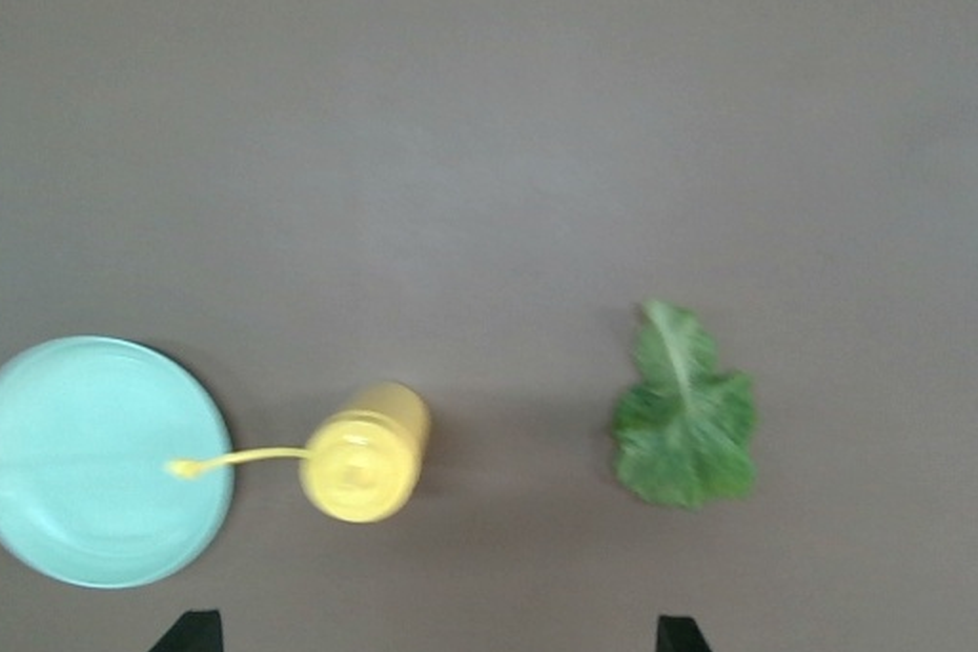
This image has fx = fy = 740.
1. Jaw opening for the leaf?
The leaf is approximately 11.1 centimeters in width.
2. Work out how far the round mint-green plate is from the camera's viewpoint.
Relative to the camera, the round mint-green plate sits at a depth of 58.2 centimeters.
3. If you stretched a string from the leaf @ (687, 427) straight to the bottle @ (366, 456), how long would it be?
The bottle lies at a distance from the leaf of about 27.4 centimeters.
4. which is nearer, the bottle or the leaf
Between the bottle and the leaf, the lens is nearest to the bottle.
